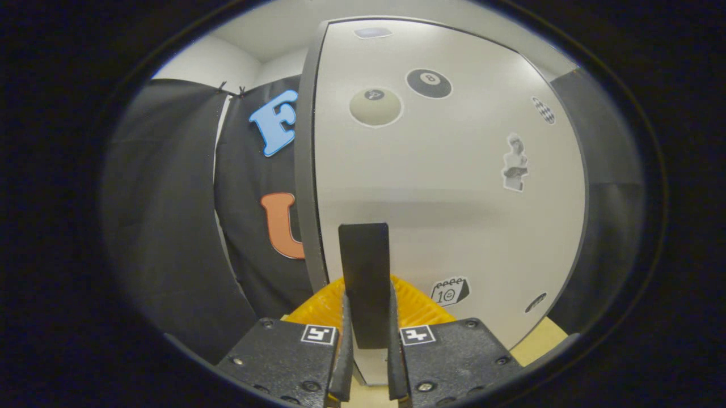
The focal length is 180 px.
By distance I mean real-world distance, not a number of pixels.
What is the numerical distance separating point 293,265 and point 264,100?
98.7 cm

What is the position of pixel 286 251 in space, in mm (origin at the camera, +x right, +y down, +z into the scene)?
(-364, 232, 729)

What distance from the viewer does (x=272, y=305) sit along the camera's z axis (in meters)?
0.714

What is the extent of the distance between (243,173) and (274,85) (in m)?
0.598

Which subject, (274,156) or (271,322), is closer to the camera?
(271,322)

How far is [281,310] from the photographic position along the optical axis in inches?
28.16

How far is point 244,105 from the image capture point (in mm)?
701

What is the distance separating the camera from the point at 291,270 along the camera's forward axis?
2.409 ft

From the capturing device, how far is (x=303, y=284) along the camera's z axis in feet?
2.407

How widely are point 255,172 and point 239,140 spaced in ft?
0.825

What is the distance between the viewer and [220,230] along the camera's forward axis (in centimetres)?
69.8

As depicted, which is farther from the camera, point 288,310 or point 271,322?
point 288,310

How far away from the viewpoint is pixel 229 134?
2.285ft

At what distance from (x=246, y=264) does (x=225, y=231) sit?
220 millimetres

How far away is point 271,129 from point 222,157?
1.103 ft

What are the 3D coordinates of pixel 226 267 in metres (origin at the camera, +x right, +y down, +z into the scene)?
(-0.656, 0.327, 0.603)

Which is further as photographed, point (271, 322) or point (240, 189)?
point (240, 189)

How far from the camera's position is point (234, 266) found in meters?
0.694

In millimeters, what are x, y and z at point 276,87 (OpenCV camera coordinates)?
(-502, -742, 687)

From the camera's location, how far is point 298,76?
0.669 meters

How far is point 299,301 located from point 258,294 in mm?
239
